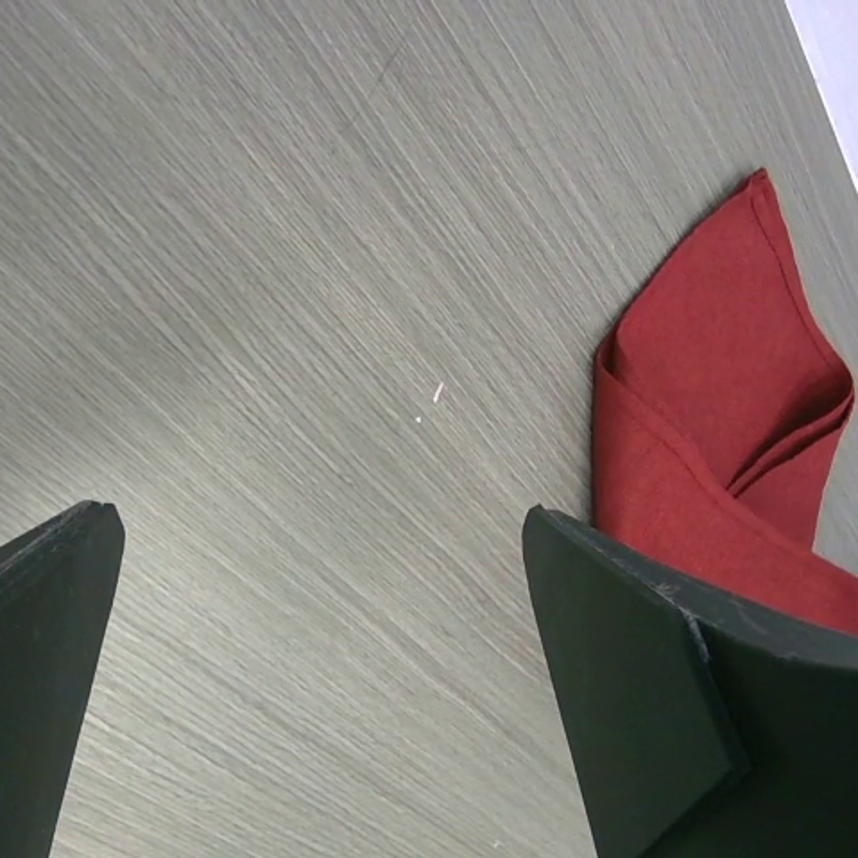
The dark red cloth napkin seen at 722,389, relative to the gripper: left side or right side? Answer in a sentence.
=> To reach the dark red cloth napkin seen at 722,389, the hand has to go right.
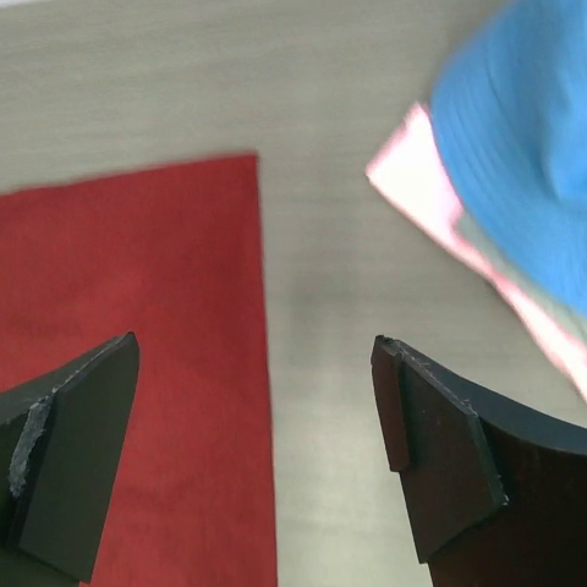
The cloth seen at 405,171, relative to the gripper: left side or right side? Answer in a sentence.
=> To reach the cloth seen at 405,171, the hand has to go right.
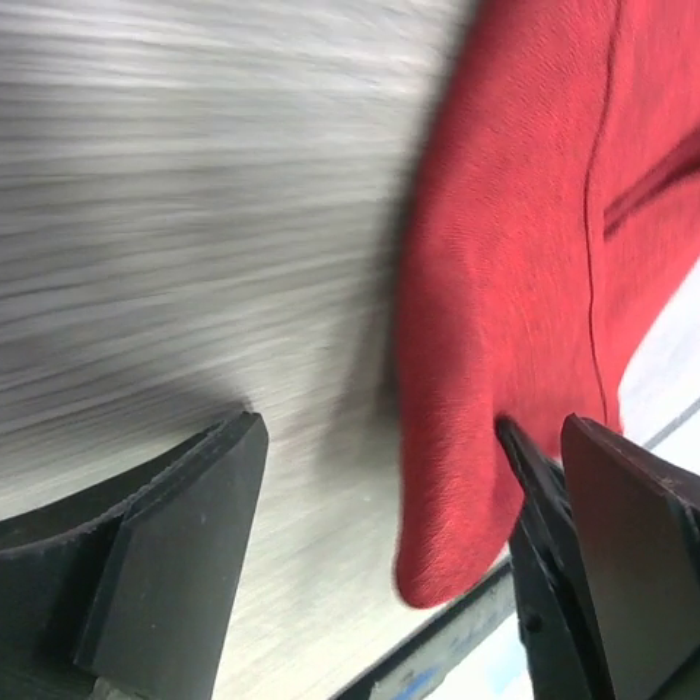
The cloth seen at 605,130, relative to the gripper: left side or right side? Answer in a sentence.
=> To reach the cloth seen at 605,130, the hand has to go right.
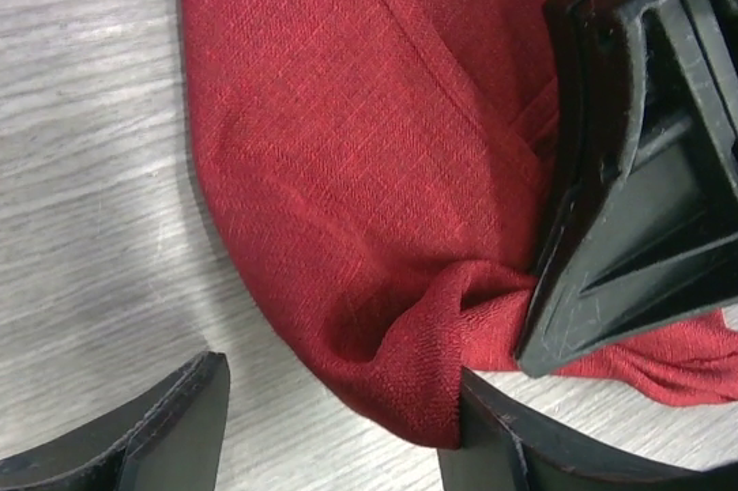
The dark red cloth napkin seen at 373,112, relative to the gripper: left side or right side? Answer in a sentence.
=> To reach the dark red cloth napkin seen at 373,112, the hand has to go right.
